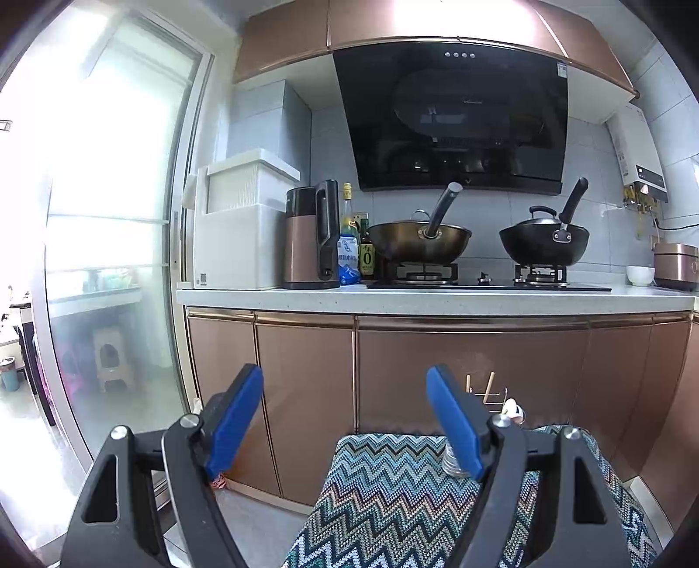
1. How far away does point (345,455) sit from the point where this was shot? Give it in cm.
Somewhere near 49.4 cm.
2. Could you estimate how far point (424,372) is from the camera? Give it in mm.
Point (424,372) sits about 549 mm away.
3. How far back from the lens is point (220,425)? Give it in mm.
That's 76 mm.
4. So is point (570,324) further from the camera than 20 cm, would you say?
yes
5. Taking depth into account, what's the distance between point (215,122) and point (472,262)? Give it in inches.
Looks like 48.2 in.
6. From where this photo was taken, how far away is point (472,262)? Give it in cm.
Around 102.3 cm.
